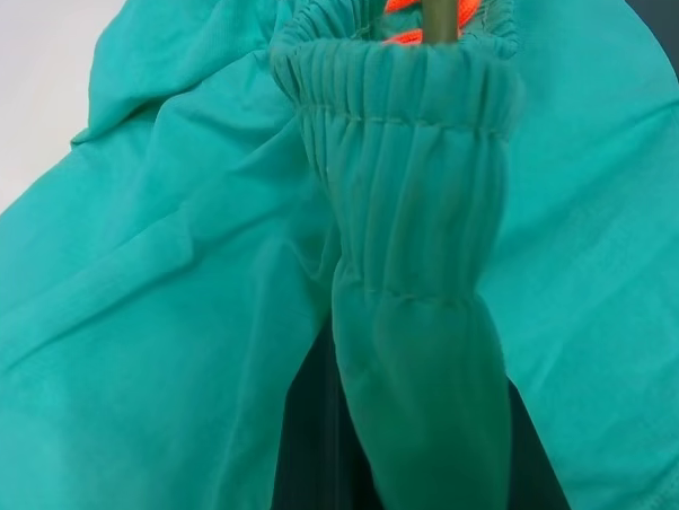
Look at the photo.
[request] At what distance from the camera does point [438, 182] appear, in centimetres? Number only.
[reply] 5.8
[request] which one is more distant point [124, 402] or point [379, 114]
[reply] point [124, 402]
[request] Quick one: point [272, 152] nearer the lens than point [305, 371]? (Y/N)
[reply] N
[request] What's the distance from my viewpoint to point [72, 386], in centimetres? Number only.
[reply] 12.0
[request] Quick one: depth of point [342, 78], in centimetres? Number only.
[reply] 6.2
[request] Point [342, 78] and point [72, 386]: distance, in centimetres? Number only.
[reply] 11.1
